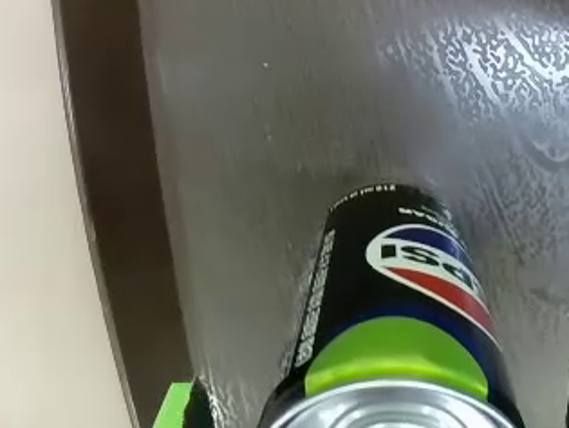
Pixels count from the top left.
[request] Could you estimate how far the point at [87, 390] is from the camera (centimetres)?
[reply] 25.5 cm
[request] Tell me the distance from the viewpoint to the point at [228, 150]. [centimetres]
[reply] 21.3 cm
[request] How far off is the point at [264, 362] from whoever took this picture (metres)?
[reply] 0.238 m
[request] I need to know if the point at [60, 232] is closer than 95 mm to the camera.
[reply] No
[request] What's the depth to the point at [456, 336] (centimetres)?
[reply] 11.7 cm
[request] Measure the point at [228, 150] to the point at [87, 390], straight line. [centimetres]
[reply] 12.0 cm
